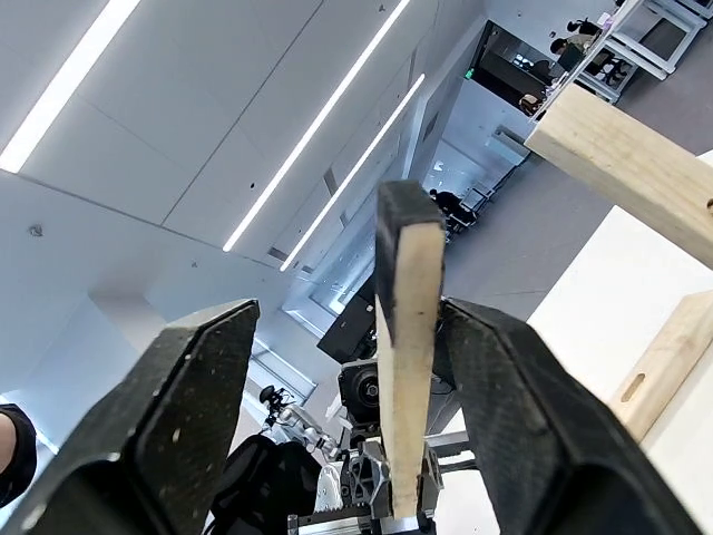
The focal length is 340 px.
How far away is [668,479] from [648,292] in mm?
235

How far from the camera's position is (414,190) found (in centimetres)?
9.1

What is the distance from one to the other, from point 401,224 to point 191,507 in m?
0.068

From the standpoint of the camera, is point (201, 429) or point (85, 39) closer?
point (201, 429)

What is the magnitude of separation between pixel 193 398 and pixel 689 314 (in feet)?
1.368

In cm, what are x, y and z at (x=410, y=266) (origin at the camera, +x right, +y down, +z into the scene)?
(1.3, -0.5, 7.3)

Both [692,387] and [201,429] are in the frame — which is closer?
[201,429]

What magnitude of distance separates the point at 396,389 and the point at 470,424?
24 mm

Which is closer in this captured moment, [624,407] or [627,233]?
[624,407]

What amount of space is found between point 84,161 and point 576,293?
93.23 inches

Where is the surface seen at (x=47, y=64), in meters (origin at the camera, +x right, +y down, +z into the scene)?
(-1.320, -0.978, 1.436)

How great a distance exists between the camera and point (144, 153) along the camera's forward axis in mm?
2125

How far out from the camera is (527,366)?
0.197 feet

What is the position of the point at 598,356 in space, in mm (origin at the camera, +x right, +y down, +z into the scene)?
(300, 81, 413)

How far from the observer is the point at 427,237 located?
0.071 metres

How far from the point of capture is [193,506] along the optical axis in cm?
6.5

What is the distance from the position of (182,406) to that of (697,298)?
433 mm

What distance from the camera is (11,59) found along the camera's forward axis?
132.5cm

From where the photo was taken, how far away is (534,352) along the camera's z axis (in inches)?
2.48

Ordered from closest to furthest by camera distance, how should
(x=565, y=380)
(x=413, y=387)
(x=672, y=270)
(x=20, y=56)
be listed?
(x=565, y=380) < (x=413, y=387) < (x=672, y=270) < (x=20, y=56)

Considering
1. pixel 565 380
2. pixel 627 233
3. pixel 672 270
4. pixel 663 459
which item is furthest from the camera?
pixel 627 233

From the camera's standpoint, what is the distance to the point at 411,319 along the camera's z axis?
82mm

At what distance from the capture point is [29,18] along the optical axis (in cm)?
128.9
